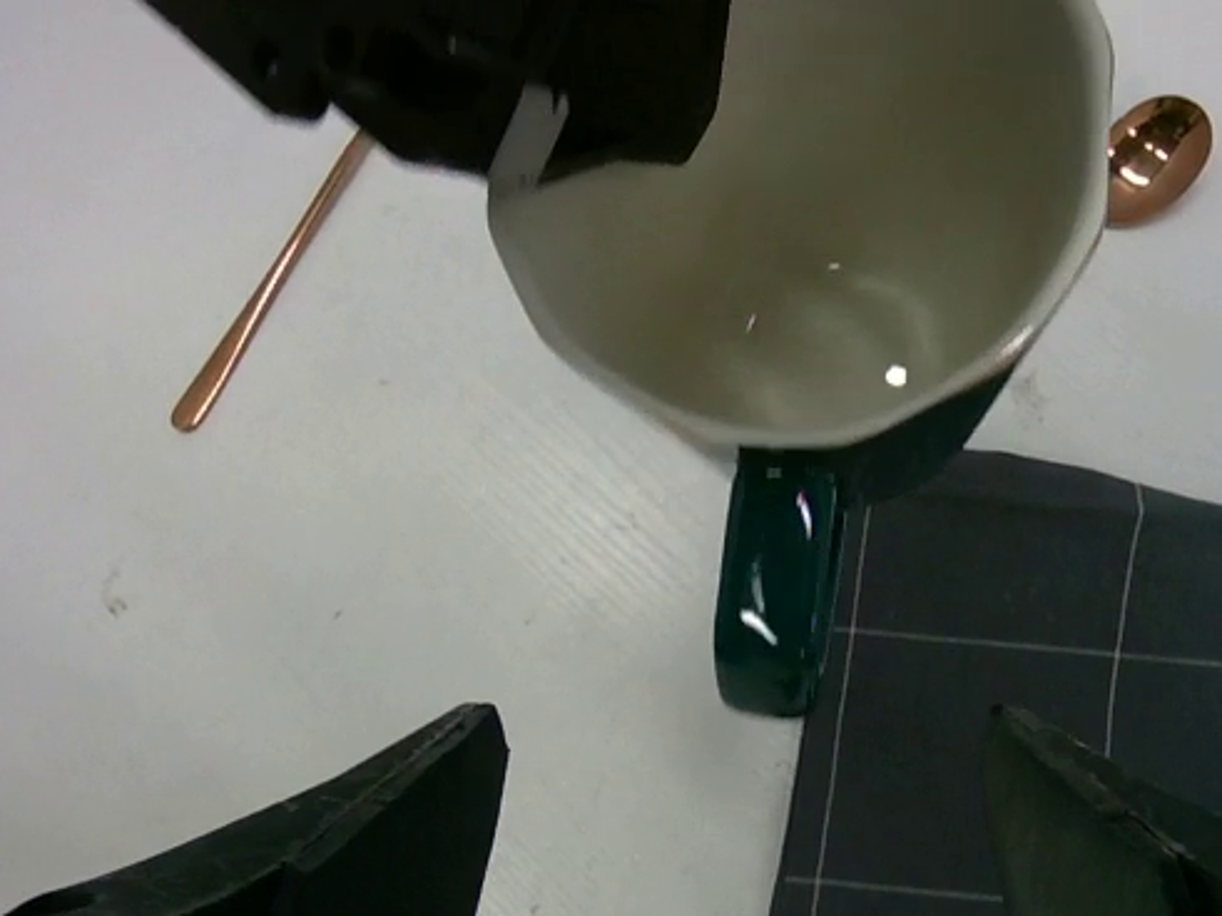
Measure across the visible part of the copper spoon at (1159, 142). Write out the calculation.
True span ~ 4.3 cm
Edge pixels: (1159, 98), (1159, 212)
Apparent span = 212 - 98 = 114 px
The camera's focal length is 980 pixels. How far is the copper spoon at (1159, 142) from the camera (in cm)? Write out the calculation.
Depth = focal length * true span / apparent span = 980 * 4.3 / 114 = 37.0 cm
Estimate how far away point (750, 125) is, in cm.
16.6
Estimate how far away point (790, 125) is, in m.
0.166
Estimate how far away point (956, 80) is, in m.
0.147
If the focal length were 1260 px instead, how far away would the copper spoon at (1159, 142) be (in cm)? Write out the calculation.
Depth = focal length * true span / apparent span = 1260 * 4.3 / 114 = 47.5 cm
